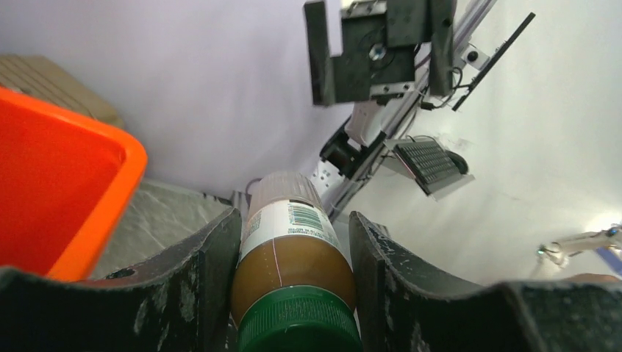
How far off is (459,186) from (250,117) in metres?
0.62

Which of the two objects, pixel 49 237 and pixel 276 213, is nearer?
pixel 276 213

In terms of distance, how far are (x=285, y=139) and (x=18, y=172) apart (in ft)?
1.92

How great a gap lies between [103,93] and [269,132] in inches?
15.21

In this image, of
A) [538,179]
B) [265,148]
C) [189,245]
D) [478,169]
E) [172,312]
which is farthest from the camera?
[538,179]

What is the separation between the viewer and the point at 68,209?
0.34 meters

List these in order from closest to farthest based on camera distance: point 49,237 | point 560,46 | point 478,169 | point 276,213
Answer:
point 276,213 → point 49,237 → point 560,46 → point 478,169

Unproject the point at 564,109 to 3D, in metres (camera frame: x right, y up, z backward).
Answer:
(0.920, 0.240, -1.144)

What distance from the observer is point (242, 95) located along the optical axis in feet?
2.50

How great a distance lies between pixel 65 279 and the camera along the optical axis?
192 millimetres

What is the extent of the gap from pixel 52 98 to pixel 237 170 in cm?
43.3

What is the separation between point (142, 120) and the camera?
29.84 inches

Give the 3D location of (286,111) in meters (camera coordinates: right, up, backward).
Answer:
(-0.062, 0.163, -0.802)

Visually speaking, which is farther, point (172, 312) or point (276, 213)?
point (276, 213)

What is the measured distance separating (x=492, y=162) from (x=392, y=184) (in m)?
0.43

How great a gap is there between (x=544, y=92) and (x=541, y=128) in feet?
0.52

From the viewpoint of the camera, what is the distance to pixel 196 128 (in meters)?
0.79

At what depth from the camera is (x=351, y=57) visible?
0.32 meters

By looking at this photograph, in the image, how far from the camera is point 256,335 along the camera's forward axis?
0.09m

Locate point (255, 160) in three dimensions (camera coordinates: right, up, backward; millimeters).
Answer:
(-153, 42, -876)

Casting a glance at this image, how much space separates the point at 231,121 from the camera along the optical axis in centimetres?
79.6

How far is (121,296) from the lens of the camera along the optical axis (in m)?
0.05

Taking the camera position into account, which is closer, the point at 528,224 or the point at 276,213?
the point at 276,213
